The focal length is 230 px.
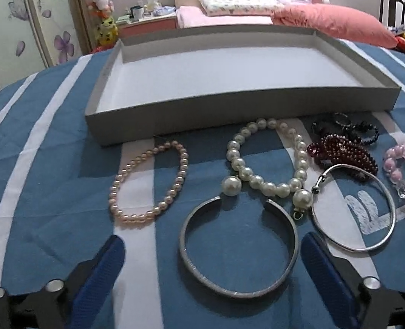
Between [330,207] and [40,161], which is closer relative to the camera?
[330,207]

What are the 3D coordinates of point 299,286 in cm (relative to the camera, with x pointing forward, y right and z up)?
(10.7, 5.3, -6.7)

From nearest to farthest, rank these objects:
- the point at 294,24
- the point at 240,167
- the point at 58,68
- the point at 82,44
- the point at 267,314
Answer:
the point at 267,314 < the point at 240,167 < the point at 58,68 < the point at 294,24 < the point at 82,44

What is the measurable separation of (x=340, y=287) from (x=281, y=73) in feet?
0.83

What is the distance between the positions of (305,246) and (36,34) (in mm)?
1645

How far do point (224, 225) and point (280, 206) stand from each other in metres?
0.04

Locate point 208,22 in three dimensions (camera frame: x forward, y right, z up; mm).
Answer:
(1370, 29, 959)

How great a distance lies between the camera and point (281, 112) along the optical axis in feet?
0.62

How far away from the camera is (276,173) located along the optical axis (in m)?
0.16

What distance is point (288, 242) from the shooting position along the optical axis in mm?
125

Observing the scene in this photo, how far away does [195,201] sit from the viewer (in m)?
0.15

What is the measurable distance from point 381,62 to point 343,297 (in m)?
0.46

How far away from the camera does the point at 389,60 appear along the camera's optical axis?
0.34 m

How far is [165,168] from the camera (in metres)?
0.17

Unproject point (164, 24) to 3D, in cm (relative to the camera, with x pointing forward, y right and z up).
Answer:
(162.2, -31.6, 113.0)

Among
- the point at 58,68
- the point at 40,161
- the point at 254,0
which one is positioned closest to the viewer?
the point at 40,161

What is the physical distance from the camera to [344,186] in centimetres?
14.8

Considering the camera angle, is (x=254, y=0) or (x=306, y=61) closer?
(x=306, y=61)

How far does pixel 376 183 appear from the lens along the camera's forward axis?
5.76 inches

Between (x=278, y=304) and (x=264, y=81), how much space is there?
0.729 feet

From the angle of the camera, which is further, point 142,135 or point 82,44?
point 82,44

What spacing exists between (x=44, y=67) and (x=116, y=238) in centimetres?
158.8

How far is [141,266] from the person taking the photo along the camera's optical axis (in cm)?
12.1
